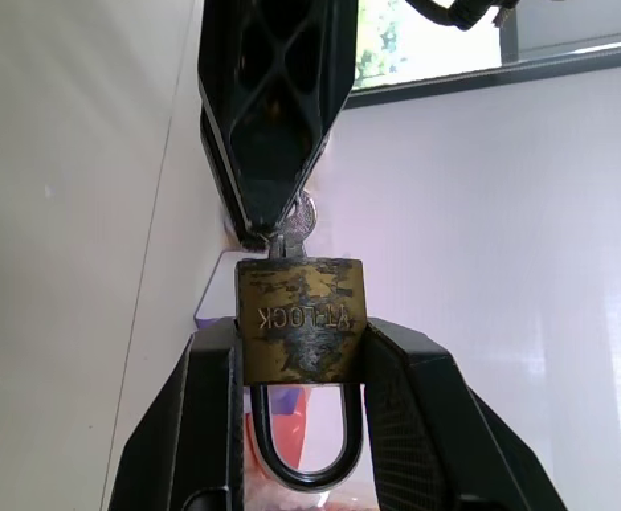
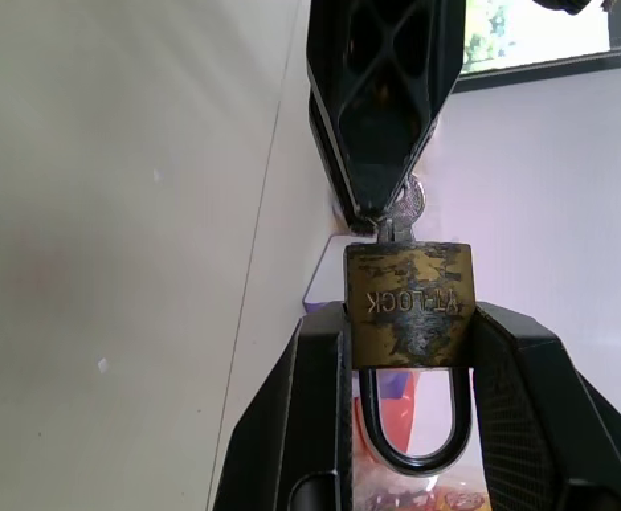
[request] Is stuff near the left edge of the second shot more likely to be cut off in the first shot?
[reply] yes
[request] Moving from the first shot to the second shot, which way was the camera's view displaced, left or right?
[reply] left
